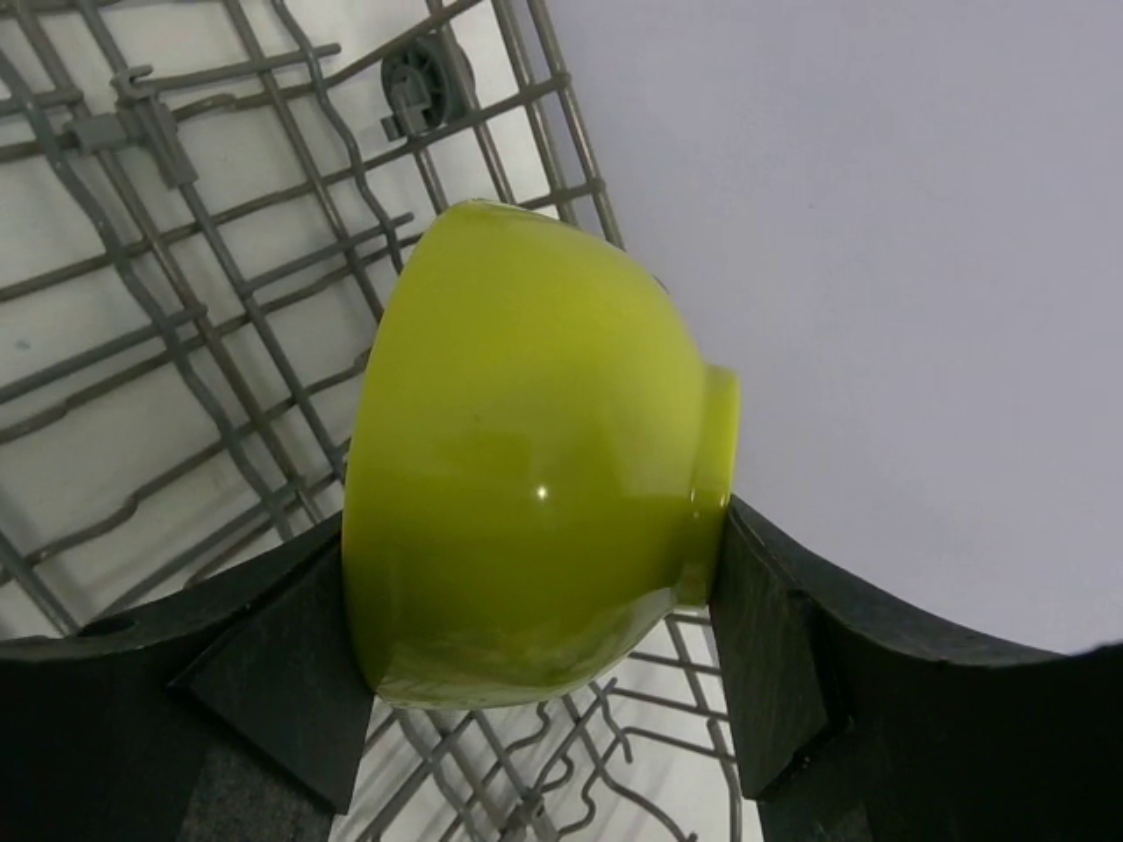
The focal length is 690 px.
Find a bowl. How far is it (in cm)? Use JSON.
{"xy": [539, 469], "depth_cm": 10.5}
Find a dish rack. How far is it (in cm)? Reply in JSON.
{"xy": [223, 174], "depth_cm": 20.5}
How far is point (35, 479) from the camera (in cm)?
16.6
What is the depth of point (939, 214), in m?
0.302
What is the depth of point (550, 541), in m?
0.106
